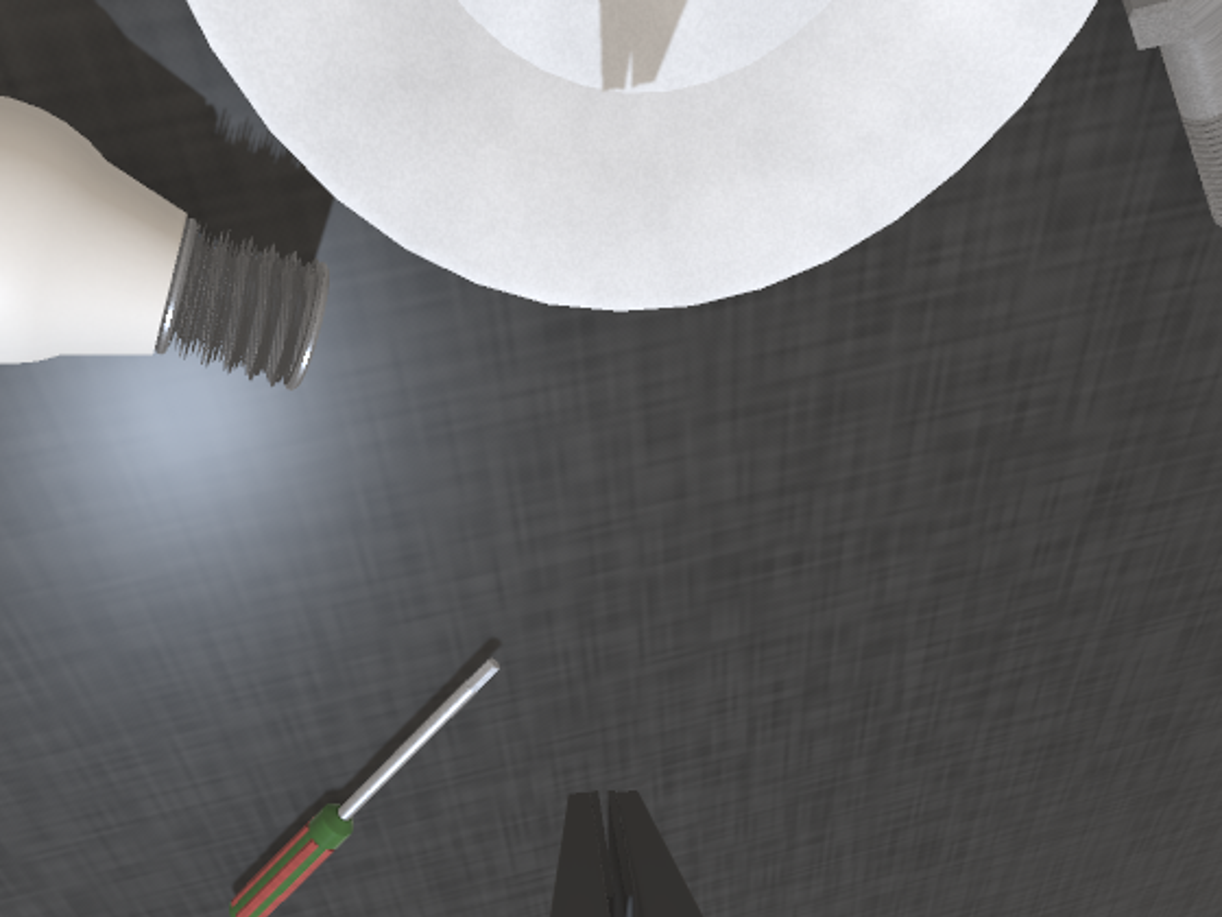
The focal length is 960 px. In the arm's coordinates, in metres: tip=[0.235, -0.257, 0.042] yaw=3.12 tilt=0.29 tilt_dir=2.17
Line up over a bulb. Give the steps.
Bulb: at (57, 249)
Going straight down, the gripper lands at: (456, 389)
Offset right in the image ≈ -0.065 m
Offset up in the image ≈ 0.054 m
Image right, in the arm's axes = (cos(yaw), sin(yaw)) = (cos(3.12), sin(3.12)) = (-1.000, 0.022)
Image up, in the arm's axes = (-sin(yaw), cos(yaw)) = (-0.022, -1.000)
Move = offset right · image right + offset up · image up = -0.065 · (-1.000, 0.022) + 0.054 · (-0.022, -1.000) = (0.064, -0.055) m
New position = tip + move = (0.235, -0.257) + (0.064, -0.055) = (0.299, -0.312) m
Length of the move = √(0.064² + (-0.055)²) = 0.084 m
Already lined up (within 0.02 m)? 0.084 ≥ 0.02, so no
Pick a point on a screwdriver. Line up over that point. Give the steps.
Screwdriver: at (337, 819)
Going straight down, the gripper lands at: (456, 389)
Offset right in the image ≈ -0.047 m
Offset up in the image ≈ -0.133 m
Image right, in the arm's axes = (cos(yaw), sin(yaw)) = (cos(3.12), sin(3.12)) = (-1.000, 0.022)
Image up, in the arm's axes = (-sin(yaw), cos(yaw)) = (-0.022, -1.000)
Move = offset right · image right + offset up · image up = -0.047 · (-1.000, 0.022) + (-0.133) · (-0.022, -1.000) = (0.050, 0.132) m
New position = tip + move = (0.235, -0.257) + (0.050, 0.132) = (0.285, -0.125) m
Length of the move = √(0.050² + 0.132²) = 0.141 m
Already lined up (within 0.02 m)? 0.141 ≥ 0.02, so no
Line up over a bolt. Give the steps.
Bolt: at (1190, 75)
Going straight down, the gripper lands at: (456, 389)
Offset right in the image ≈ 0.158 m
Offset up in the image ≈ 0.058 m
Image right, in the arm's axes = (cos(yaw), sin(yaw)) = (cos(3.12), sin(3.12)) = (-1.000, 0.022)
Image up, in the arm's axes = (-sin(yaw), cos(yaw)) = (-0.022, -1.000)
Move = offset right · image right + offset up · image up = 0.158 · (-1.000, 0.022) + 0.058 · (-0.022, -1.000) = (-0.159, -0.055) m
New position = tip + move = (0.235, -0.257) + (-0.159, -0.055) = (0.076, -0.312) m
Length of the move = √((-0.159)² + (-0.055)²) = 0.168 m
Already lined up (within 0.02 m)? 0.168 ≥ 0.02, so no
